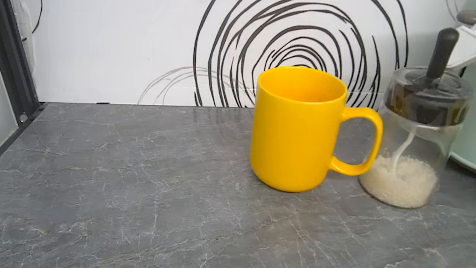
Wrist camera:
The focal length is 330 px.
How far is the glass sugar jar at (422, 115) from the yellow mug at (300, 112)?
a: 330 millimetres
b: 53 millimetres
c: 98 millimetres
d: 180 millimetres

c: 98 millimetres

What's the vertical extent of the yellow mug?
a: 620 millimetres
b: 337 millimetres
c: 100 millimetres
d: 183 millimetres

c: 100 millimetres

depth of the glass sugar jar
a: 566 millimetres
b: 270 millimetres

b: 270 millimetres

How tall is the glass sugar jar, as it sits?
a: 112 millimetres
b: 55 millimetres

a: 112 millimetres

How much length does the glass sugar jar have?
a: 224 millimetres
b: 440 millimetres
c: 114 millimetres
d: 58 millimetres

c: 114 millimetres

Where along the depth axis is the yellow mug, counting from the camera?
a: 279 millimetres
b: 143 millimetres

a: 279 millimetres

